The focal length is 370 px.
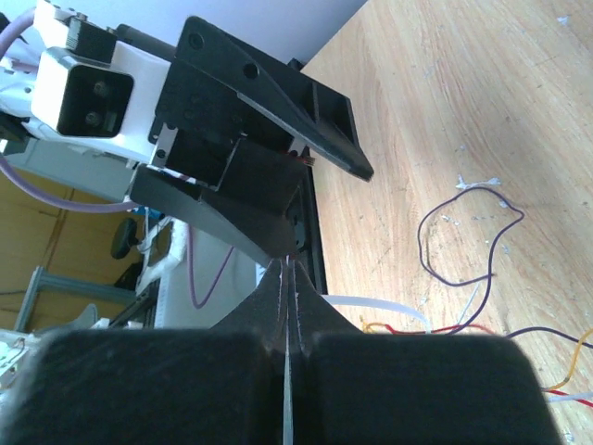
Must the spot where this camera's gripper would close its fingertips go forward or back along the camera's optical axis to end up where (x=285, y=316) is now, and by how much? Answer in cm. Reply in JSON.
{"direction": "back", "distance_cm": 6.1}

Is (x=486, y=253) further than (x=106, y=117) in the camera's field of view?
Yes

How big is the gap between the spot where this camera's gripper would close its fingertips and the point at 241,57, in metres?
0.109

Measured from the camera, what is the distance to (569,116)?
0.931 ft

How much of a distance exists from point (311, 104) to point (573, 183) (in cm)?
21.0

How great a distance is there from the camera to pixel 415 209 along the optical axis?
14.51 inches

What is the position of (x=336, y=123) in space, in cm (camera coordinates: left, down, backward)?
(-2.2, -5.9, -21.1)

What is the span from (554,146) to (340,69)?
1.166 feet

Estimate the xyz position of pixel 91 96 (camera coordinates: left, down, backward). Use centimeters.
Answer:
(9.6, -5.9, -16.7)

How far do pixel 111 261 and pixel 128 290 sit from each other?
31.2 centimetres

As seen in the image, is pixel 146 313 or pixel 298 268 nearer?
pixel 298 268

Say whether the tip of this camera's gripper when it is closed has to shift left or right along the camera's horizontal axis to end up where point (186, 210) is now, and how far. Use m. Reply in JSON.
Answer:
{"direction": "left", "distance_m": 0.059}

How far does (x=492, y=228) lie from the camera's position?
0.303 metres

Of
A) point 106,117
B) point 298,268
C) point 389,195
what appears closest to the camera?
point 298,268

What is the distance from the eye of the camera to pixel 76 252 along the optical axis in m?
3.184

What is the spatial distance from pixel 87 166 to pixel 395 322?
3209 mm

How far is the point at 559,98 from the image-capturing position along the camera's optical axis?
0.294m

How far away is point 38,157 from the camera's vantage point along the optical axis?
2.800m

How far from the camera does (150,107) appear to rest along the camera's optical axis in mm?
194

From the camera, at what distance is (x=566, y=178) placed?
0.889ft

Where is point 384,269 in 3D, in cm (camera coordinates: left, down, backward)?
(-8.9, 4.6, -37.5)

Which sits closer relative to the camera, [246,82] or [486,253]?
[246,82]

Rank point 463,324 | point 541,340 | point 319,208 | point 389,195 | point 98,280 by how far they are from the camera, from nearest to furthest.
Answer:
point 541,340, point 463,324, point 389,195, point 319,208, point 98,280

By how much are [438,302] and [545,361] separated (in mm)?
89

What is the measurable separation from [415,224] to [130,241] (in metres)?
2.676

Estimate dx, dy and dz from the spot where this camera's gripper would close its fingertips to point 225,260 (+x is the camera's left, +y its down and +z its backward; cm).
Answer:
(12.1, 4.3, -48.2)

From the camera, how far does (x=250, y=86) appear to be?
0.598 feet
